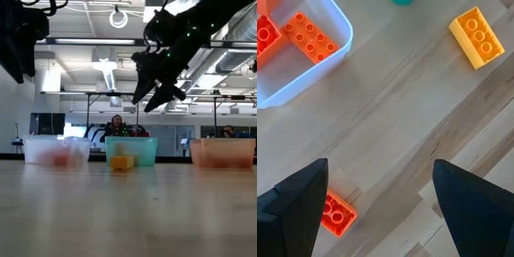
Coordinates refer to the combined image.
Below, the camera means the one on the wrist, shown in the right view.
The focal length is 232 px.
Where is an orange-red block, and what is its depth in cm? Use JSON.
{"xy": [335, 211], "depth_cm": 25.2}
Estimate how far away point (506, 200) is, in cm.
6.8
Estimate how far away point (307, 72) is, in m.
0.209
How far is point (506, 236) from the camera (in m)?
0.061
